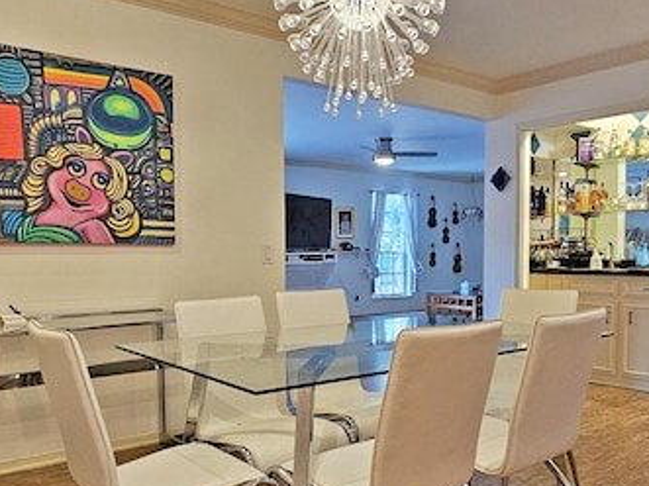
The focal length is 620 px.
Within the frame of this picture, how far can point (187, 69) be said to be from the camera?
344cm

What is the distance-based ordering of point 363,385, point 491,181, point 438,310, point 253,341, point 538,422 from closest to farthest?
point 538,422
point 253,341
point 363,385
point 491,181
point 438,310

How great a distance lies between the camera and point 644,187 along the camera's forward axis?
572 centimetres

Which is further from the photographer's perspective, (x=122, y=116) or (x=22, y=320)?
(x=122, y=116)

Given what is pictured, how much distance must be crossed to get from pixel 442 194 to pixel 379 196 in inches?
61.6

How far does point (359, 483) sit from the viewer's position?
5.38ft

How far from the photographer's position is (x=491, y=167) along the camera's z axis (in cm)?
540

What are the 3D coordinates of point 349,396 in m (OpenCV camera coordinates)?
(0.11, 0.69, 2.75)

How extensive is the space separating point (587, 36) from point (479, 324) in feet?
11.0

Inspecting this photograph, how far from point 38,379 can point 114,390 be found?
0.54 meters

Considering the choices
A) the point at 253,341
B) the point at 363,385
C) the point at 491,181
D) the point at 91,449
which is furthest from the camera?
the point at 491,181

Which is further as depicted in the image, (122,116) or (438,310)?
(438,310)

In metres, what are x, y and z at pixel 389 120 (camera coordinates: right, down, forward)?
(0.61, -1.18, 6.23)

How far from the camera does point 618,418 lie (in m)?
3.98

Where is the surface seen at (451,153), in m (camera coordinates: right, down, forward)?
(1.62, -1.14, 8.37)

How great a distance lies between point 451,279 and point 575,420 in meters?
9.10

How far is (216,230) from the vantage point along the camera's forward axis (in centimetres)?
353

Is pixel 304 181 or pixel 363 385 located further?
pixel 304 181

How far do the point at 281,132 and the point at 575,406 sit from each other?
7.99 ft

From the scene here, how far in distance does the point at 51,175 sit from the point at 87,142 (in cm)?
25

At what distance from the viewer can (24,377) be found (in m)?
2.59

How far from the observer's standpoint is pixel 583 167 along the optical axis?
5.93 metres

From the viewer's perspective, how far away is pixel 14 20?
2.84 metres
